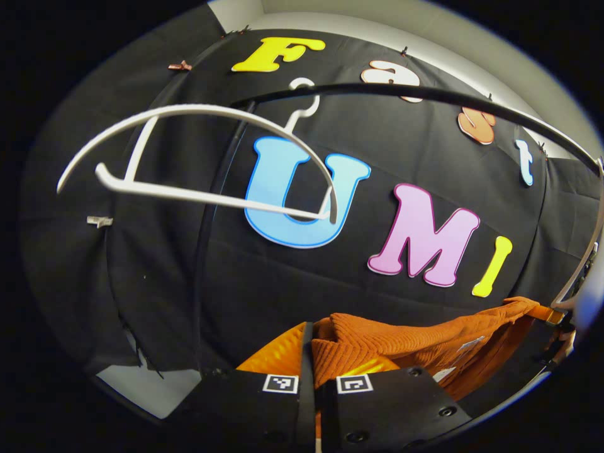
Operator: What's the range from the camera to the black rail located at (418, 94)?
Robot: Roughly 12.5 cm
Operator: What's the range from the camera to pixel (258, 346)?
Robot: Roughly 56.9 cm
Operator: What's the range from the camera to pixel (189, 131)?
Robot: Roughly 52.1 cm
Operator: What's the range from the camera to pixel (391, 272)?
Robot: Roughly 52.4 cm
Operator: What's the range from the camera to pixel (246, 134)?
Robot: Roughly 52.2 cm
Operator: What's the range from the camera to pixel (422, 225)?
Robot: Roughly 50.8 cm
